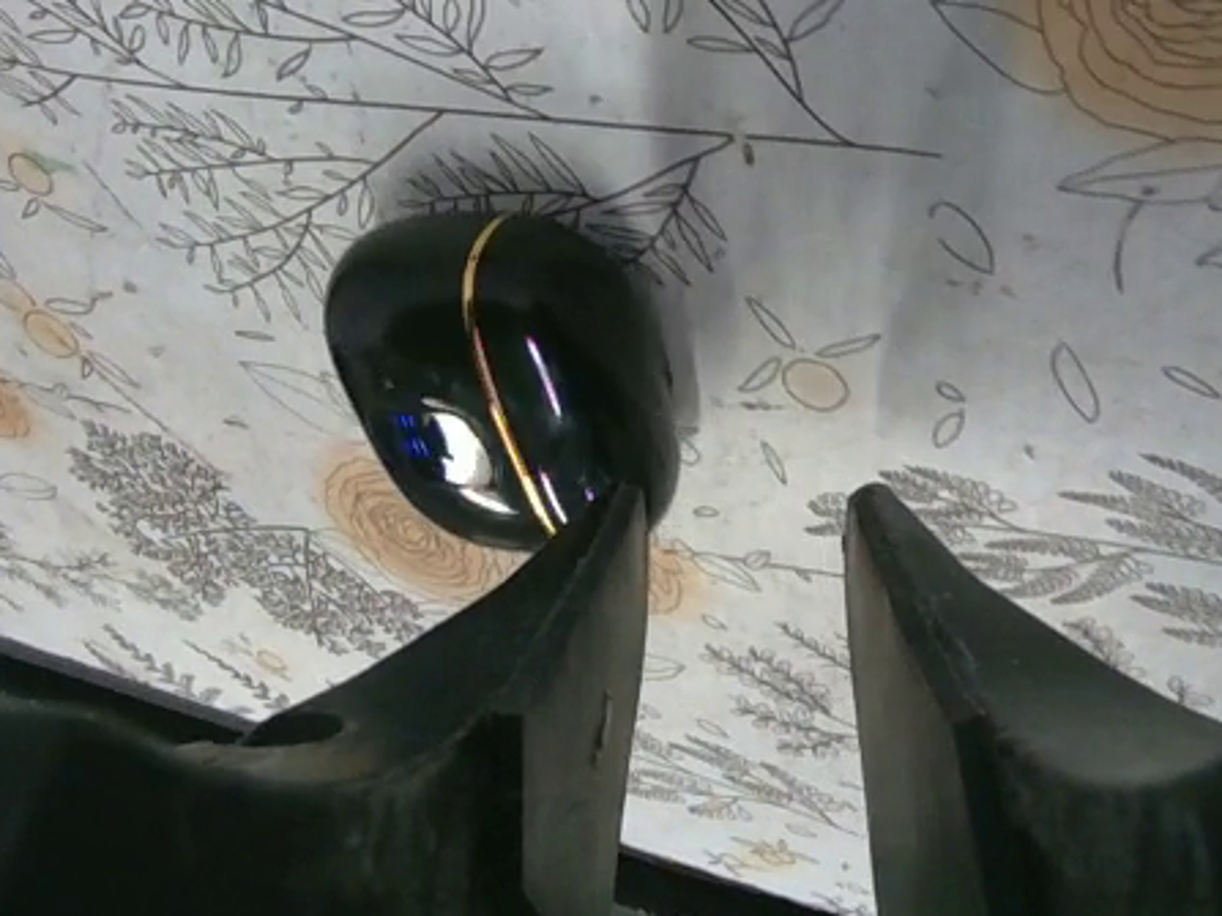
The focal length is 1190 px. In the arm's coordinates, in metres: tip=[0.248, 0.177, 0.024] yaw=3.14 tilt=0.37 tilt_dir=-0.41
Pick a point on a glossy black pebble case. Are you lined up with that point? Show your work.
Glossy black pebble case: pixel (493, 321)
Where the gripper would land: (797, 395)
Error right in the picture ≈ -0.032 m
Error up in the picture ≈ 0.021 m
Picture right, in the arm's axes = (cos(yaw), sin(yaw)) = (cos(3.14), sin(3.14)) = (-1.000, 0.002)
Picture up, in the arm's axes = (-sin(yaw), cos(yaw)) = (-0.002, -1.000)
Move = error right × picture right + error up × picture up = -0.032 × (-1.000, 0.002) + 0.021 × (-0.002, -1.000) = (0.032, -0.021) m
New position = tip + move = (0.248, 0.177) + (0.032, -0.021) = (0.280, 0.156) m
Distance to move = √(0.032² + (-0.021)²) = 0.038 m
Lined up (within 0.02 m)? 0.038 ≥ 0.02, so no
